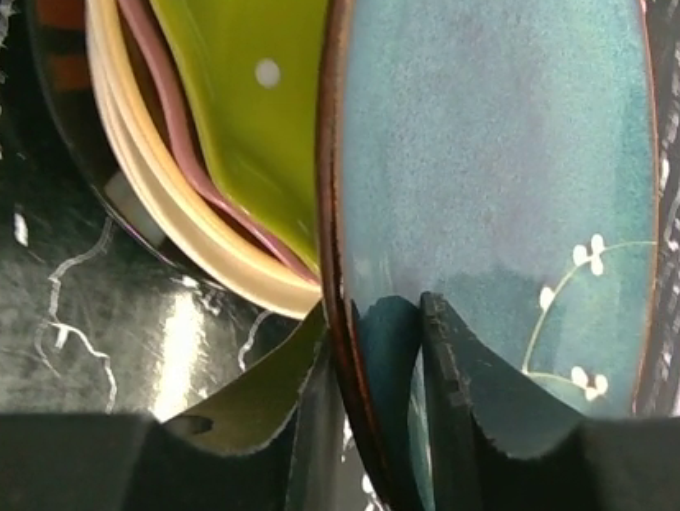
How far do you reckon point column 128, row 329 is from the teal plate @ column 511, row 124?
It comes to 16.7 centimeters.

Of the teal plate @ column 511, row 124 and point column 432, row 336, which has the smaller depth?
Point column 432, row 336.

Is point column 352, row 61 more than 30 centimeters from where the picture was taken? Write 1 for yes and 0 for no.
0

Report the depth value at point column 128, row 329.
Approximately 26.1 centimeters.

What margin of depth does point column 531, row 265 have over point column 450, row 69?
Something like 4.9 centimeters.

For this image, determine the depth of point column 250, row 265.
I'd say 22.1 centimeters.

